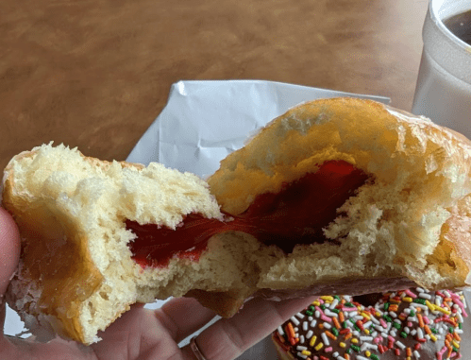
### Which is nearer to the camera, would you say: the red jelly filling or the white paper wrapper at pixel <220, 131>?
the red jelly filling

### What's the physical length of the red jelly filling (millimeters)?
65 mm

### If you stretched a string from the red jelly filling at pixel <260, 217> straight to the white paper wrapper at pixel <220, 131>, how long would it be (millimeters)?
107 mm

